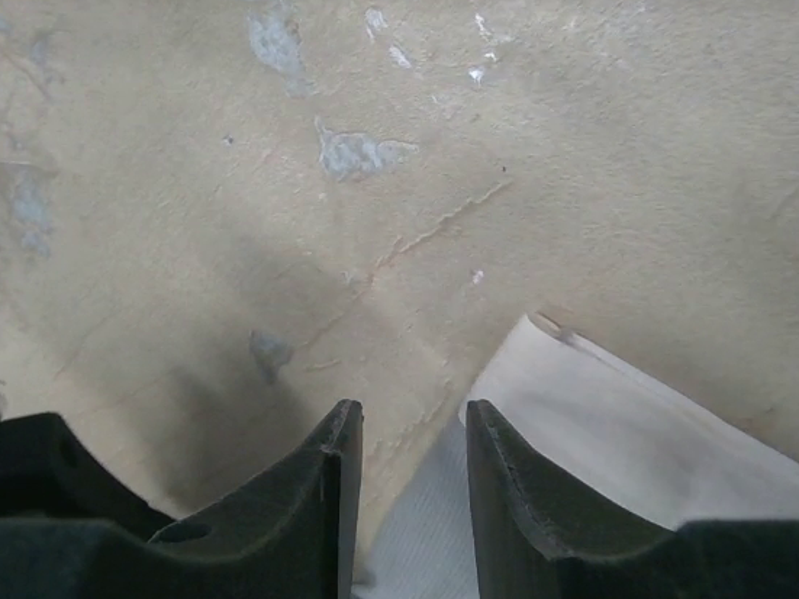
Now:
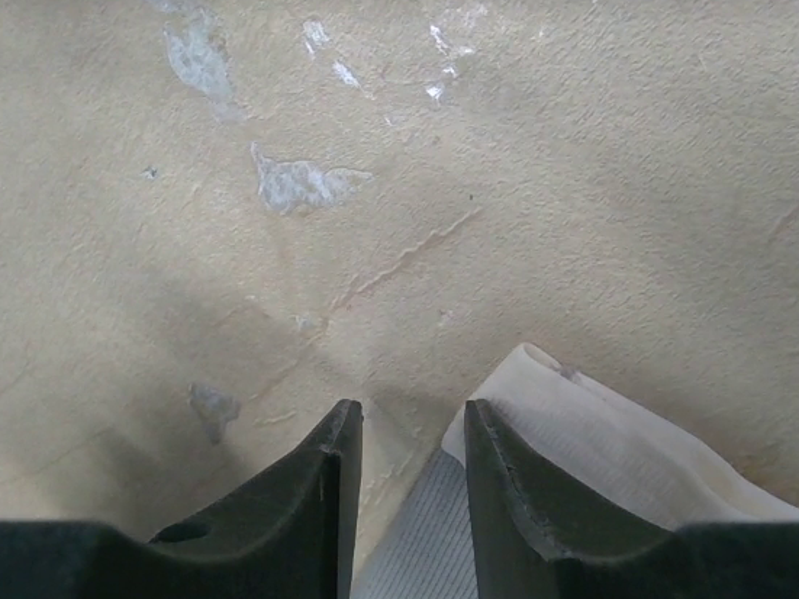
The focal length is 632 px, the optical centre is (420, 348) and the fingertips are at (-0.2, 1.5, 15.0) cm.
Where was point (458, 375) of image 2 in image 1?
[485, 331]
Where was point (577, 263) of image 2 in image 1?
[596, 232]
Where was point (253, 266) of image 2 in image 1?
[311, 225]
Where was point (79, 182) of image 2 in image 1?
[167, 147]
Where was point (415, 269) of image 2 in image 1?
[452, 232]
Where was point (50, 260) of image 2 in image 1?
[138, 215]
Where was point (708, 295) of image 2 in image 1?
[714, 265]
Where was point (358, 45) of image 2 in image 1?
[412, 31]
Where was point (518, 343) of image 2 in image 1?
[536, 306]
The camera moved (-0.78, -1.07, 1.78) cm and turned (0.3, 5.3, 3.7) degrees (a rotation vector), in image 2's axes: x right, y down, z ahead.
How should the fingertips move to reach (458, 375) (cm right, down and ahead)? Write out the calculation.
Match in image 1: (485, 331)
Lens distortion: small
With the camera's turn undone = (485, 331) rotated by (-0.3, -5.3, -3.7) degrees = (425, 332)
Shift in y = 332 − 375 = -43 px
Pixels from centre = 332 − 348 = -16 px
Depth = (focal length × move down − pixels from centre × move ahead) ÷ shift = (632 × (-1.07) − (-16) × 1.78) ÷ (-43) = (-676.24 − (-28.48)) ÷ (-43) = -647.76 ÷ (-43) = 15.1 cm
Right of the camera = (x − centre x) × depth ÷ focal length = (458 − 420) × 15.1 ÷ 632 = 0.9 cm
Down from the camera = (y − centre y) × depth ÷ focal length = (375 − 348) × 15.1 ÷ 632 = 0.6 cm
From the fingertips = (right, down, depth) − fingertips = (0.9, 0.6, 15.1) − (-0.2, 1.5, 15.0) = (1.1, -0.9, 0.1) cm
Is that point where the fingertips would close? maybe
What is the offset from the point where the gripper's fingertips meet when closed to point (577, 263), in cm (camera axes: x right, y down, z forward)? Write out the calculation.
Match in image 1: (596, 232)
Lens distortion: small
With the camera's turn undone = (596, 232) rotated by (-0.3, -5.3, -3.7) degrees = (527, 229)
Shift in x = 527 − 577 = -50 px
Pixels from centre = 527 − 420 = 107 px
Depth = (focal length × move right − pixels from centre × move ahead) ÷ shift = (632 × (-0.78) − 107 × 1.78) ÷ (-50) = (-492.96 − 190.46) ÷ (-50) = -683.42 ÷ (-50) = 13.7 cm
Right of the camera = (x − centre x) × depth ÷ focal length = (577 − 420) × 13.7 ÷ 632 = 3.4 cm
Down from the camera = (y − centre y) × depth ÷ focal length = (263 − 348) × 13.7 ÷ 632 = -1.8 cm
From the fingertips = (right, down, depth) − fingertips = (3.4, -1.8, 13.7) − (-0.2, 1.5, 15.0) = (3.6, -3.3, -1.3) cm
Is that point where the fingertips would close? no
